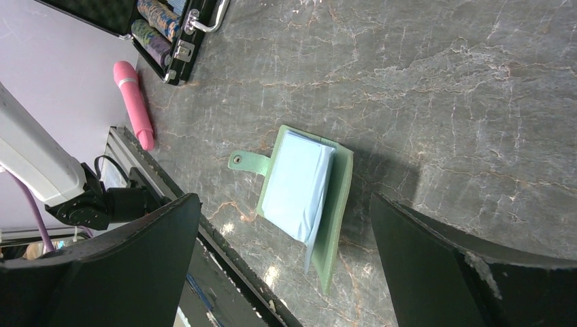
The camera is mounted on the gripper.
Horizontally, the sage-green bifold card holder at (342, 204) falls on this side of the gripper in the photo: right
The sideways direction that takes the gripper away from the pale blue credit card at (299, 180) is left.
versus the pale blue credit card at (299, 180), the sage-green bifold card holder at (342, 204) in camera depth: closer
